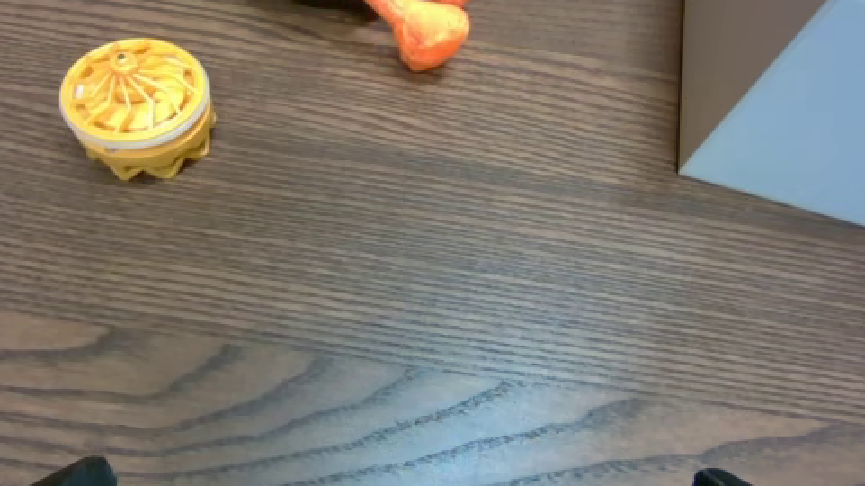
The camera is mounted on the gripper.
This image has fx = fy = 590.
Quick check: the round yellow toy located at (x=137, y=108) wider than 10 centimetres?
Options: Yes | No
No

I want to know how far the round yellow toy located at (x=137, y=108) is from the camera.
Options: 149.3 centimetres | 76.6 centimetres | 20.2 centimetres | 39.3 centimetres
20.2 centimetres

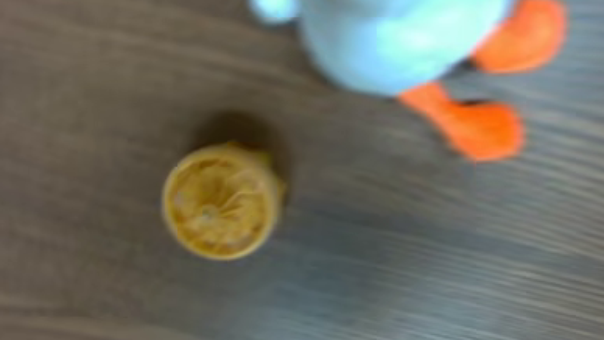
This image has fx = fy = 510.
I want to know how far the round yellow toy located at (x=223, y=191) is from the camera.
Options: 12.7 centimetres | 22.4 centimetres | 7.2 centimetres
22.4 centimetres

